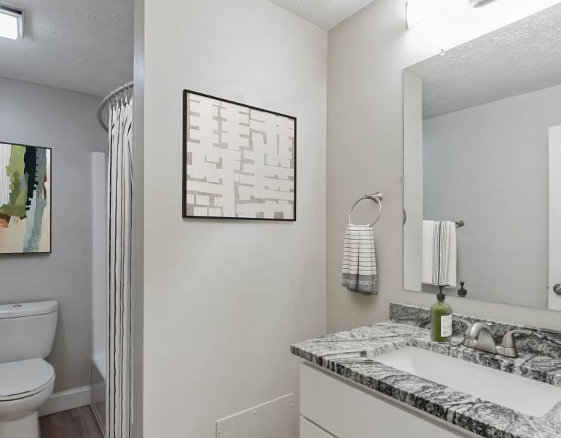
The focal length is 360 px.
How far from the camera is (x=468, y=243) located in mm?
1384

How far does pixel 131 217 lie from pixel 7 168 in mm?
1539

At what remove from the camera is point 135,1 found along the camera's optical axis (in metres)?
1.50

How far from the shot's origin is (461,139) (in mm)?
1420

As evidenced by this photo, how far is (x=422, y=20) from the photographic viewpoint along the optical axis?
59.6 inches

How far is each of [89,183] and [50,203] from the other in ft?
1.04

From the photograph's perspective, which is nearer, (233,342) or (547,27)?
(547,27)

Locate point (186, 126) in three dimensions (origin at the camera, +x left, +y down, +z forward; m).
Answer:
(0.38, -0.37, 1.43)

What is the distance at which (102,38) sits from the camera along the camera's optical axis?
2.01m

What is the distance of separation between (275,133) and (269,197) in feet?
1.00

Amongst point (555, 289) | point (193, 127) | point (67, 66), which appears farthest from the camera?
point (67, 66)

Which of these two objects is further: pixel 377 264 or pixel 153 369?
pixel 377 264

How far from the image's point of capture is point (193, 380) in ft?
4.71

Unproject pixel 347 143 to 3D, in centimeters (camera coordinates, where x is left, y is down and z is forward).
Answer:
(-34, -38, 184)

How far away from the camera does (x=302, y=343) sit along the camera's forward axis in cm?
126

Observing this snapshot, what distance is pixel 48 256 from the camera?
2581 mm

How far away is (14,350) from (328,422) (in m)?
2.27

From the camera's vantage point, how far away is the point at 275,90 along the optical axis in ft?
5.73

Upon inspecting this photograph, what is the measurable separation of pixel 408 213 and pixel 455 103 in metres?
0.47

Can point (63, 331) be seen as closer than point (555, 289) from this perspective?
No

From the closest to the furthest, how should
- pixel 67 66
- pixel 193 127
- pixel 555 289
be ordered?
pixel 555 289
pixel 193 127
pixel 67 66

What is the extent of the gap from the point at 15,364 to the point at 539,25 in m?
3.19

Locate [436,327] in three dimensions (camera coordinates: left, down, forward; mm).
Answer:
(-552, 388, 1277)
